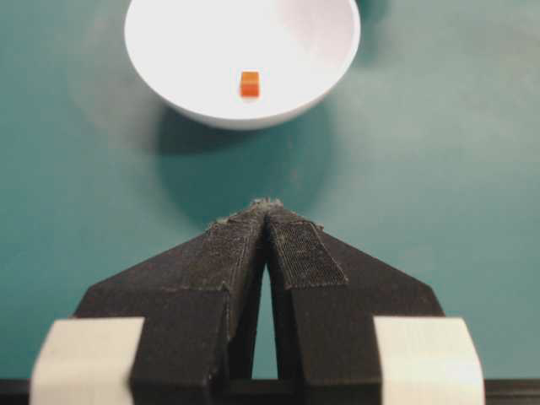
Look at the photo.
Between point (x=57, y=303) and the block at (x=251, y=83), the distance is 195 mm.
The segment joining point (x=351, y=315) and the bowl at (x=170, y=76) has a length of 317 mm.
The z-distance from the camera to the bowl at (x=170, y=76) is 367 mm.
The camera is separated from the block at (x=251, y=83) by 383 mm.
